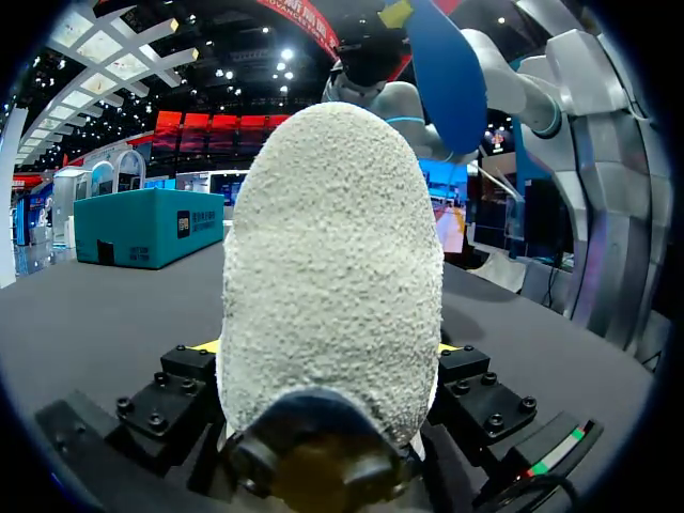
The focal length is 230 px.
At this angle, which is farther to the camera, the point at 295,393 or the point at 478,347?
the point at 478,347

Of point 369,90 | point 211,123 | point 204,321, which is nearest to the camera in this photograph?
point 204,321

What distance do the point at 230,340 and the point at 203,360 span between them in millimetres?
28

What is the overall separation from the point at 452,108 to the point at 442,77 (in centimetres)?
3.3

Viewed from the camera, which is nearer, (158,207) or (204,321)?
(204,321)

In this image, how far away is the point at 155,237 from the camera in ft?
0.968

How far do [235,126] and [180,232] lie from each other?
6232 mm

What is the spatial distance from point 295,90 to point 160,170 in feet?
13.866

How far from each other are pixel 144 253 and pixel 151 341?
0.253 meters

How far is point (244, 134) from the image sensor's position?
511.5cm

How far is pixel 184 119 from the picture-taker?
14.368 feet

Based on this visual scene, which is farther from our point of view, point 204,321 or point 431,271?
point 204,321

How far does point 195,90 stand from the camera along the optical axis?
385.8cm

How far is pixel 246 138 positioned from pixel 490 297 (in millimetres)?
6396

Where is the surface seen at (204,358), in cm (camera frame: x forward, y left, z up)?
(6.5, 4.6, -3.7)

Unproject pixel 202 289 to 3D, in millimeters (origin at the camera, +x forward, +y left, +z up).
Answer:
(258, 172, -43)

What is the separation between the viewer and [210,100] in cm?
435.8

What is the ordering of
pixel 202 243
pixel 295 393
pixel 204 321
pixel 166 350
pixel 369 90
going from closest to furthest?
1. pixel 295 393
2. pixel 166 350
3. pixel 204 321
4. pixel 369 90
5. pixel 202 243

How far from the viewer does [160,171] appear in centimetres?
447.0

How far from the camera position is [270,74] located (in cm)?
405.1

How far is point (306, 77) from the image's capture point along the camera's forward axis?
170.96 inches

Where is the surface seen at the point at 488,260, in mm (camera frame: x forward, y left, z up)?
(1807, -1483, -41)

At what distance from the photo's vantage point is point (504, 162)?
3486mm
